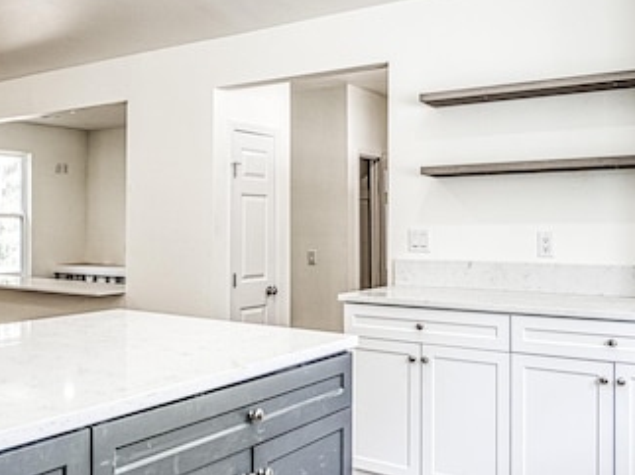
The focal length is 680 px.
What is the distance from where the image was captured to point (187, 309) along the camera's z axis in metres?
4.67

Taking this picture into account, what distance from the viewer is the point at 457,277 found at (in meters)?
3.60

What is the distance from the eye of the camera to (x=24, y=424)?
116cm

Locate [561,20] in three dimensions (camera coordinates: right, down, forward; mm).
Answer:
(1173, -1055, 3338)

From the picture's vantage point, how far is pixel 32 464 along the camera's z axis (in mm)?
1180

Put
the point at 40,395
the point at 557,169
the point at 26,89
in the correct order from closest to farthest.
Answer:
1. the point at 40,395
2. the point at 557,169
3. the point at 26,89

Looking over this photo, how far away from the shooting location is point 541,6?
3.37 meters

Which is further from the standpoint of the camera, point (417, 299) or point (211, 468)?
point (417, 299)

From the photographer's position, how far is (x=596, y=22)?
3.27 m

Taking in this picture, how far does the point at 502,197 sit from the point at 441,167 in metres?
0.34

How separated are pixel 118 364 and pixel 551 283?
2359mm

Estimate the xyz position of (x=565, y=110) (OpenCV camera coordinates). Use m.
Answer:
(1.19, -0.62, 3.36)

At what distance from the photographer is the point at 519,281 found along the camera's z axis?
11.3 ft

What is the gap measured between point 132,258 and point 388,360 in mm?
2432

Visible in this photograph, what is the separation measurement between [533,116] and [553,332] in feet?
3.73

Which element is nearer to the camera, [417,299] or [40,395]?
[40,395]

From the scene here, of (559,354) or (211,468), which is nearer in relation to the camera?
(211,468)

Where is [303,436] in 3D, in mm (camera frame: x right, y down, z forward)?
(-40, 531, 1854)

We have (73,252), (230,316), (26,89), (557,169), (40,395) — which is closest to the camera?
(40,395)

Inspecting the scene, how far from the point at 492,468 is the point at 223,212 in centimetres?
238

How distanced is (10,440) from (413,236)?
2815 mm

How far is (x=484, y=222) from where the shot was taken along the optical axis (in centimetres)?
356

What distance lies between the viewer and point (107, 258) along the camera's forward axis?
352 inches
